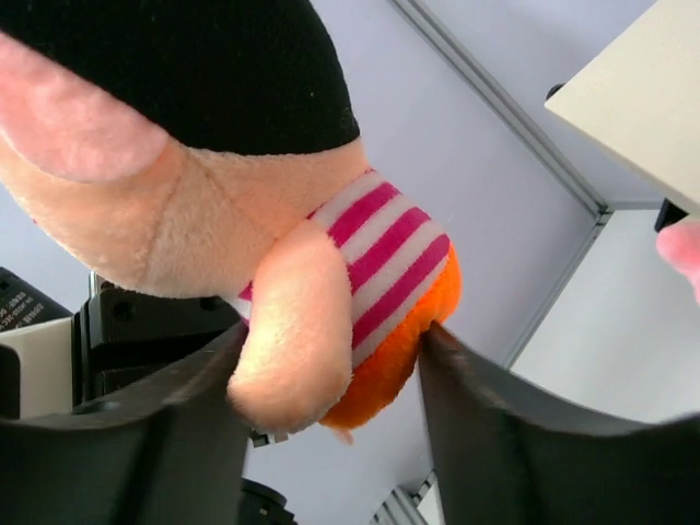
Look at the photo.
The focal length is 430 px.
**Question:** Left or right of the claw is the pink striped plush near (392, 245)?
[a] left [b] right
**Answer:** b

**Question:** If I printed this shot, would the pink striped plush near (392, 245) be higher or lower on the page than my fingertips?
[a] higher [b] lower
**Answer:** a

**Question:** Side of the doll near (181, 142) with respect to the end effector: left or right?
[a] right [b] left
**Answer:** b

